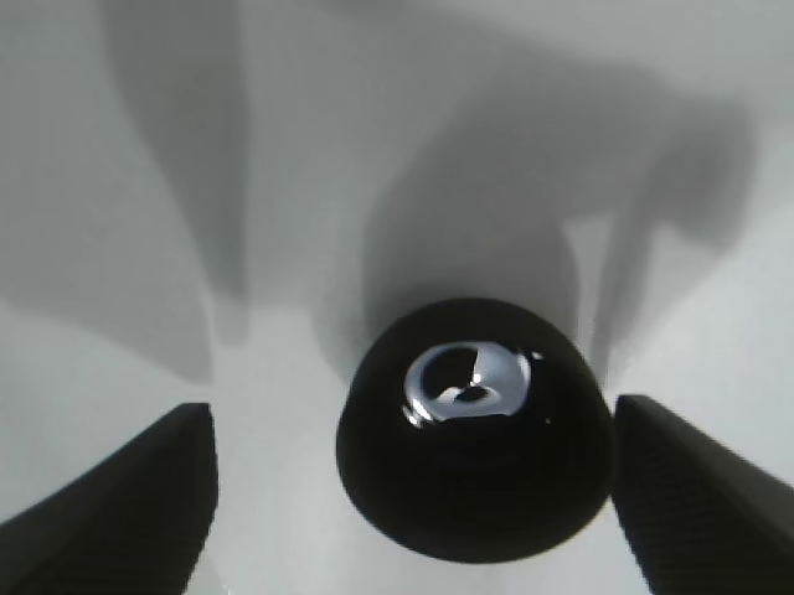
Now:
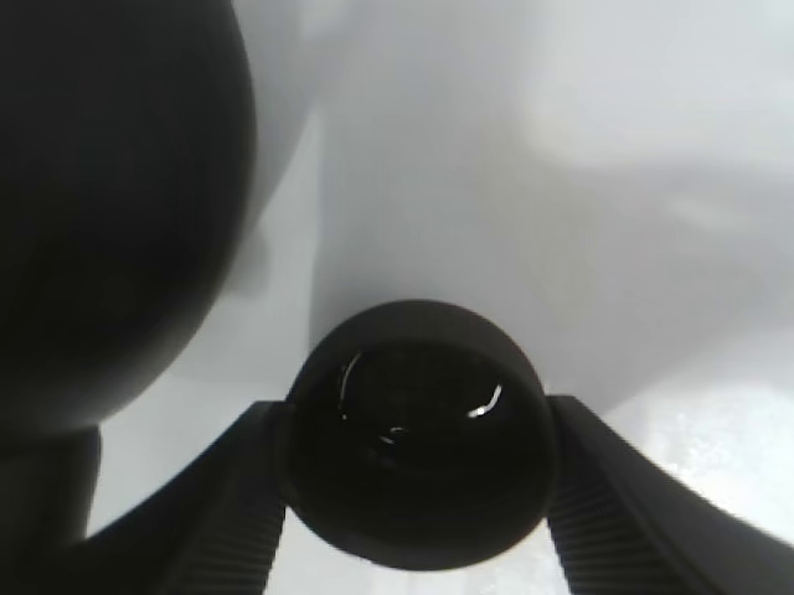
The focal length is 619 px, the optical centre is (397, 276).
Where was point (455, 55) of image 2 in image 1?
out of view
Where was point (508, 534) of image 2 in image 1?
on the gripper
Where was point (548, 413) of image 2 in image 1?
on the gripper
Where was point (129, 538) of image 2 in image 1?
on the gripper
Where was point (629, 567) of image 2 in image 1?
on the gripper
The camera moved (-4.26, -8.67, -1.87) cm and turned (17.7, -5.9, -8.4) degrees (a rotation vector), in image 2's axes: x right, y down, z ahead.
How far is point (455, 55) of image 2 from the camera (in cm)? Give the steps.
Match in image 1: out of view, so can't triangulate
Estimated depth: about 13.2 cm
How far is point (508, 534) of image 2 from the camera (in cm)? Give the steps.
Match in image 1: it moves with the camera, so can't triangulate
Estimated depth: about 12.4 cm
